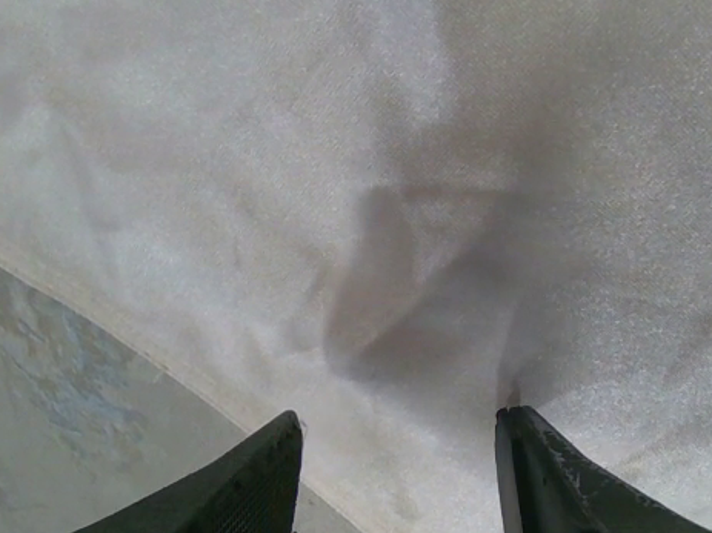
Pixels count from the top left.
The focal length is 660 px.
The sideways correction needed to align the end effector with the cloth at (x=648, y=185) is 4.3 centimeters right.
From where the picture was taken, the cloth at (x=648, y=185) is about 11.4 centimeters away.
